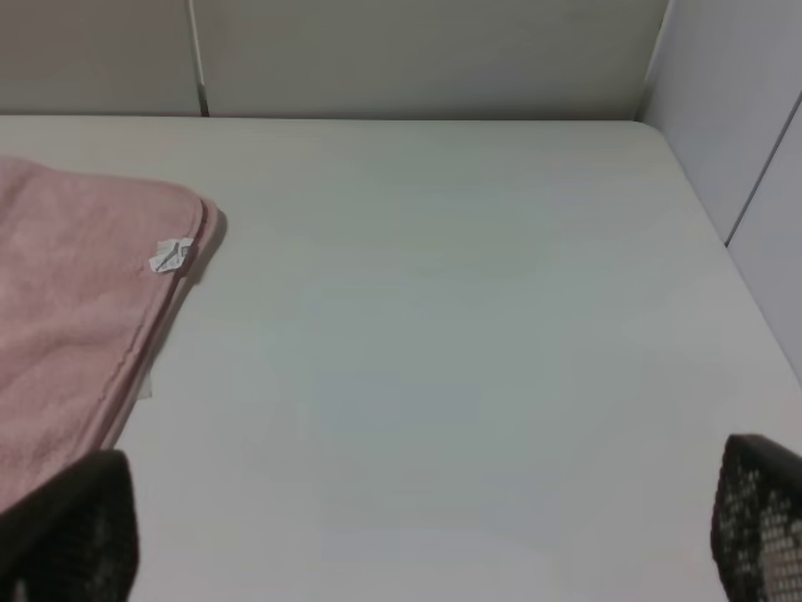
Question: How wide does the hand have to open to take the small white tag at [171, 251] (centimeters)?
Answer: 2.4 cm.

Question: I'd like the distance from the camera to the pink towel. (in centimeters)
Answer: 49.3 cm.

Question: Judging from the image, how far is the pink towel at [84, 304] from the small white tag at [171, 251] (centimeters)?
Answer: 6.9 cm.

